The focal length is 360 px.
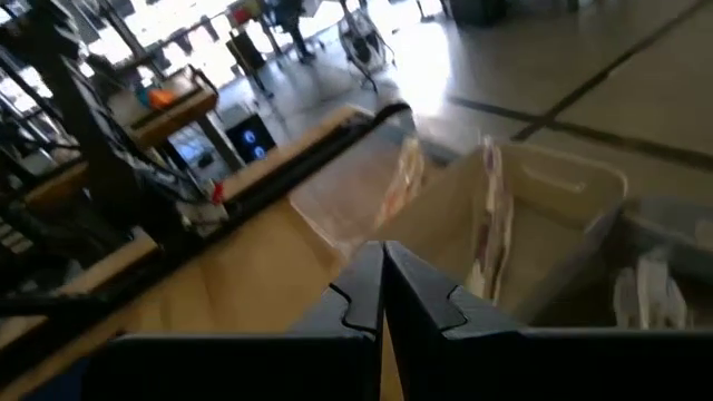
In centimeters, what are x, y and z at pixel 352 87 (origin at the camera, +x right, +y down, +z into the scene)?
(-0.8, -99.5, 330.2)

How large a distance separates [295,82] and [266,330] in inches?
158.38

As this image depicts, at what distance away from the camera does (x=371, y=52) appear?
3.23 metres

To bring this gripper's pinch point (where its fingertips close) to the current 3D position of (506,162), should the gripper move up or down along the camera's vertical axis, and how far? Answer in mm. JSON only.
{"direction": "up", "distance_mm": 51}

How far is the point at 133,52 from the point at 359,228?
4.01 metres

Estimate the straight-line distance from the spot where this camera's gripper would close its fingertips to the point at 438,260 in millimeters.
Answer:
255

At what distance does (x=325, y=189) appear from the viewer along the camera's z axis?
0.56 meters

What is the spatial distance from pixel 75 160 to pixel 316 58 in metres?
3.35

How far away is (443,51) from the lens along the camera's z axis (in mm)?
3092

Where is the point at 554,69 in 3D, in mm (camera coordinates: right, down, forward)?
(1215, -769, 2174)

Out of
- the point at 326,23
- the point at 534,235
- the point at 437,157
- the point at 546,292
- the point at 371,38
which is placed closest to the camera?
the point at 546,292

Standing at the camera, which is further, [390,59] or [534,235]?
[390,59]

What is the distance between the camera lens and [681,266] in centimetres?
24.5

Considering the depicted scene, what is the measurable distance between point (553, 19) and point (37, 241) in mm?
3395

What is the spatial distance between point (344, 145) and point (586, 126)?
5.113 ft

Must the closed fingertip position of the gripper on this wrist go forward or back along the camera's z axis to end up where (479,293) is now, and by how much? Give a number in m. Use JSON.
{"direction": "forward", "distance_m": 0.176}

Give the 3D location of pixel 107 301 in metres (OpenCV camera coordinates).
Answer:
(-0.362, 0.154, 0.528)

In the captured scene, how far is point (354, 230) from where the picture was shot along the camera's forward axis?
0.45m

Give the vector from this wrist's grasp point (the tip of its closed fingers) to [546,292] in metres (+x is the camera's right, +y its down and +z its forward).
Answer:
(0.115, 0.044, 0.126)

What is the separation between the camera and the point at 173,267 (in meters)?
0.56

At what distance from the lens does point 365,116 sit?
64.8 centimetres

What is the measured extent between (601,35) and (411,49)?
1630 millimetres

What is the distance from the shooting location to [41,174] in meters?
1.47

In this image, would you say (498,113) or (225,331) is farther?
(498,113)

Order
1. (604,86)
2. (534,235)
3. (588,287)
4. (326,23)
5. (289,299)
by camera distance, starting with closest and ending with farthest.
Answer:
(588,287)
(534,235)
(289,299)
(604,86)
(326,23)

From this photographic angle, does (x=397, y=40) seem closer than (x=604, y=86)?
No

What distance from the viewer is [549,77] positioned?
7.001 feet
